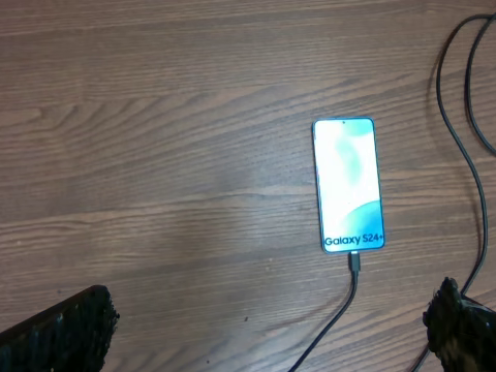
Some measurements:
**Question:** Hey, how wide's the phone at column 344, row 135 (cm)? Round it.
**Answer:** around 7 cm

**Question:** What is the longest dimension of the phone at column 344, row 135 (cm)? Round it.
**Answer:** around 16 cm

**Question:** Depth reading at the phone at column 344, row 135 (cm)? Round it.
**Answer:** around 40 cm

